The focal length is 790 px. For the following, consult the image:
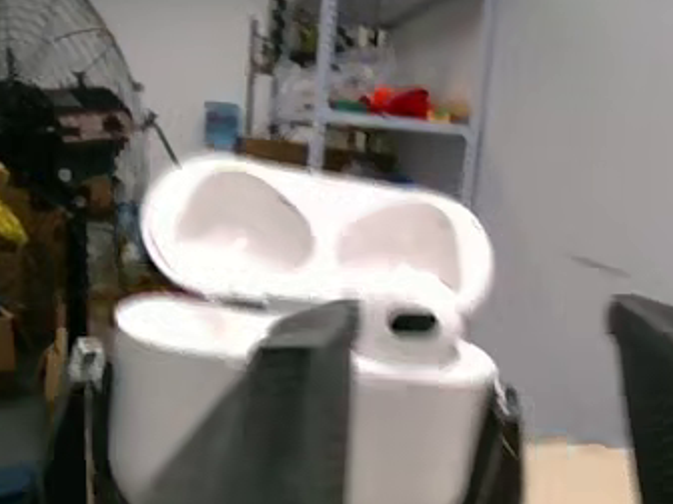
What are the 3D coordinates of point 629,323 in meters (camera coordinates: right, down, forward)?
(0.033, 0.008, 0.086)

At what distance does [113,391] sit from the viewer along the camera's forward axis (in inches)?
5.19

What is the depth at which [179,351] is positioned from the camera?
4.76 inches

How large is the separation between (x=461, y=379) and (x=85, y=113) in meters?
1.223

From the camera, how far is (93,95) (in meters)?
1.297

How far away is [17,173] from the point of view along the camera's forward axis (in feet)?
4.197

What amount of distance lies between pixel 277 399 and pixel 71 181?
1.275 m

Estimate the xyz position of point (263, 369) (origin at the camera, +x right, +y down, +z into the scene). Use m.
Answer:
(-0.007, 0.011, 0.076)

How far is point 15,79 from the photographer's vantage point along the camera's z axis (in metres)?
1.241

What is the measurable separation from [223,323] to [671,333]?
7.5cm

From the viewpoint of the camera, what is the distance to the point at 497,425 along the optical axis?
0.470ft

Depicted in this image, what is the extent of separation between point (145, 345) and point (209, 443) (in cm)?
5.6

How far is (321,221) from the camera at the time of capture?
0.449 feet

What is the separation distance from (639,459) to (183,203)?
0.085 metres

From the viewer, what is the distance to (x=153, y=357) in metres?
0.122

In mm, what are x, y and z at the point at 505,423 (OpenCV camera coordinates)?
(32, 32, 143)

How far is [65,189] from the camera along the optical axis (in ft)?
4.179
